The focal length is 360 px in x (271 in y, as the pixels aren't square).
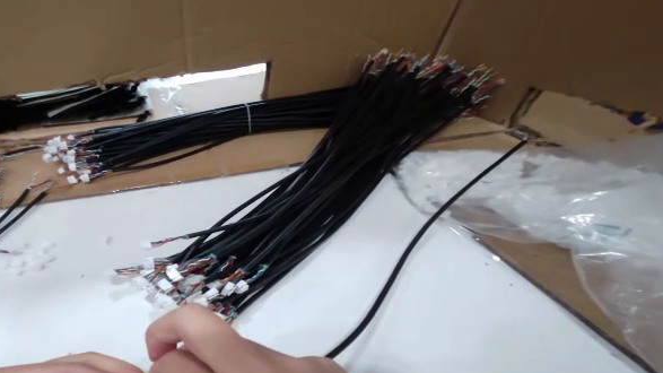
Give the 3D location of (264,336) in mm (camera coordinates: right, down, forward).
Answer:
(-40, 137, 235)

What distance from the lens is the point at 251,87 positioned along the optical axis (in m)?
0.71

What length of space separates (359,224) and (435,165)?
0.13 meters

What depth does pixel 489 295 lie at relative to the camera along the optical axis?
0.32 meters

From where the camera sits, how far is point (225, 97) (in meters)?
0.65

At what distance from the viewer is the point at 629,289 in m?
0.30

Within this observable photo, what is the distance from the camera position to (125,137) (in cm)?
40.1

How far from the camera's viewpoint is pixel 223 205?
14.47 inches

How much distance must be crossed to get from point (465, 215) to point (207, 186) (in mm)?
242

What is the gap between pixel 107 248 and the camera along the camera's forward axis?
0.28 meters

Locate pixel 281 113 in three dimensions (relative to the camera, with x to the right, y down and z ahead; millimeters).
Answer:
(-66, -122, 502)

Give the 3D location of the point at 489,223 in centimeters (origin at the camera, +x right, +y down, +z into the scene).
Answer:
(12.4, 4.6, 37.8)

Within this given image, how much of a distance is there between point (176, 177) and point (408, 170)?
0.24m

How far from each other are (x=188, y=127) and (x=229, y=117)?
0.05 meters

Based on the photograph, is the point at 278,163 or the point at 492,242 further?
the point at 278,163

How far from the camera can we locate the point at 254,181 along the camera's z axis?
0.41m

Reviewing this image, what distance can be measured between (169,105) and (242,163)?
0.825ft

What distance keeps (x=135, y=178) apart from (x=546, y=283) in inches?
15.24

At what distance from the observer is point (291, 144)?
0.49 metres
